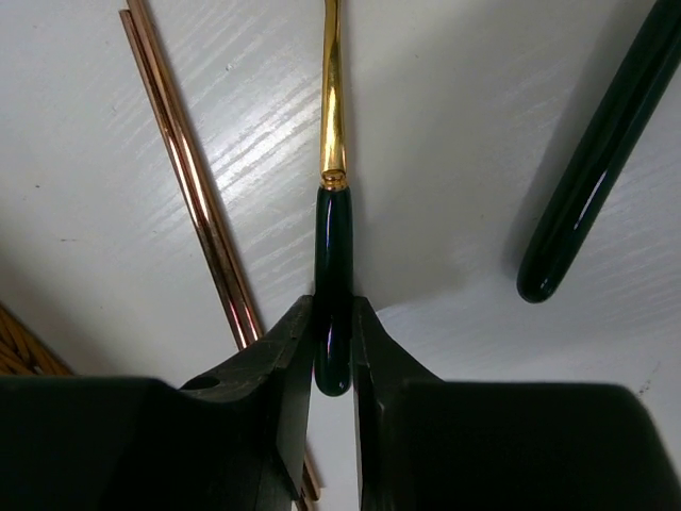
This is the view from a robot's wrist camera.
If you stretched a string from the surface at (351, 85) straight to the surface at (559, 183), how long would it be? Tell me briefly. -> I get 64 millimeters.
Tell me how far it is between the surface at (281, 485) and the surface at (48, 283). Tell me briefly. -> Approximately 143 millimeters.
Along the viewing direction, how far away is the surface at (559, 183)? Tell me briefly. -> It's 117 millimeters away.
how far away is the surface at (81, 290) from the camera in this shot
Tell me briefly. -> Depth: 165 millimeters.
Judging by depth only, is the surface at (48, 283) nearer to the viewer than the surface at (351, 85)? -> no
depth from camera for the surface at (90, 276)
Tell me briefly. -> Its depth is about 161 millimeters.
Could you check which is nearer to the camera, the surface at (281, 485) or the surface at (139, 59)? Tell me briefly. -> Should be the surface at (281, 485).
